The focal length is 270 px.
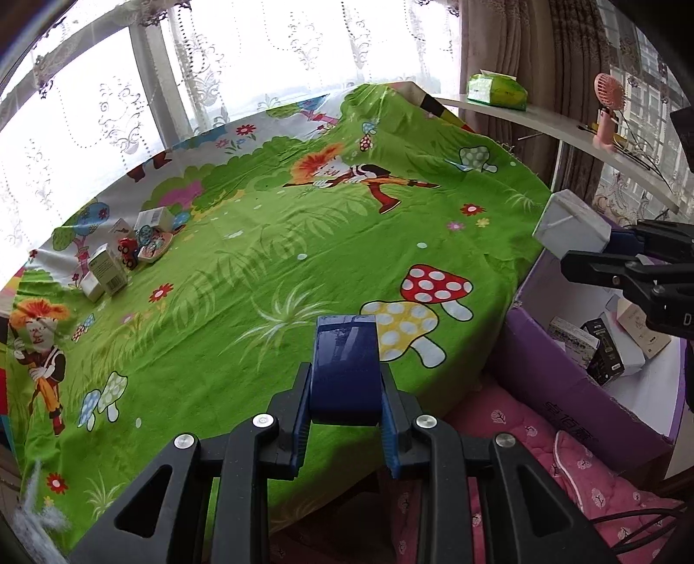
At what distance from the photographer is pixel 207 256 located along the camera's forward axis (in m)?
0.31

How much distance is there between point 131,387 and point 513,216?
464 mm

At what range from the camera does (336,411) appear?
0.09m

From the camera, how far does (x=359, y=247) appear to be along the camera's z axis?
10.69 inches

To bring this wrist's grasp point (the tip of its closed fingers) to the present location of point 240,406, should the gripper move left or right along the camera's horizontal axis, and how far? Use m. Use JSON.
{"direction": "left", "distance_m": 0.073}

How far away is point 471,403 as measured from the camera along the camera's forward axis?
0.20 meters

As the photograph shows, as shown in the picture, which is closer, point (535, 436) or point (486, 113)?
point (535, 436)

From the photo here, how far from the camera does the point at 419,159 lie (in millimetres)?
360

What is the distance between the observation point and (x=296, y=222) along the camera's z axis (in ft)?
1.07

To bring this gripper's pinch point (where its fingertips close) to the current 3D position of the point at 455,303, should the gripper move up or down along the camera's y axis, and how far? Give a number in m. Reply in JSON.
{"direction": "up", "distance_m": 0.031}

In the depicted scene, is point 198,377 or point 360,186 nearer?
point 198,377

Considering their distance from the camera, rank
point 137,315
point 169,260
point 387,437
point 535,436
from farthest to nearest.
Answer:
point 169,260 → point 137,315 → point 535,436 → point 387,437

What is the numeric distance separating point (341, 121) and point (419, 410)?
0.56 m

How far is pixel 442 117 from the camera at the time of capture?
14.05 inches

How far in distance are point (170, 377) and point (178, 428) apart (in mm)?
52

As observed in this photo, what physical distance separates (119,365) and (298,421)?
26.4cm

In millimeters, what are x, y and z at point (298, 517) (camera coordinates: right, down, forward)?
(-32, 157, 144)

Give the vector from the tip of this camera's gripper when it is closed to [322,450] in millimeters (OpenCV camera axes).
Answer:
(-12, 58, 16)

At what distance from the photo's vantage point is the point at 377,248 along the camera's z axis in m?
0.27

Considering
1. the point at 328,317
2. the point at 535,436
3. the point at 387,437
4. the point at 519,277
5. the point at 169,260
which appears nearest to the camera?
the point at 387,437

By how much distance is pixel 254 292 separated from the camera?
0.25 metres

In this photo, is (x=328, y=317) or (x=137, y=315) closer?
(x=328, y=317)

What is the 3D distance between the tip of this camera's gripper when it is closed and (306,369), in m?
0.03

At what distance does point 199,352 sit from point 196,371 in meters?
0.02

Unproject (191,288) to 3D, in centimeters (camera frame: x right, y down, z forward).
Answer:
(-17.3, -1.2, 27.2)

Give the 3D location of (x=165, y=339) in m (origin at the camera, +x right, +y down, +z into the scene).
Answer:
(-0.178, 0.040, 0.225)

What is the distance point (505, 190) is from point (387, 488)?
1.271 feet
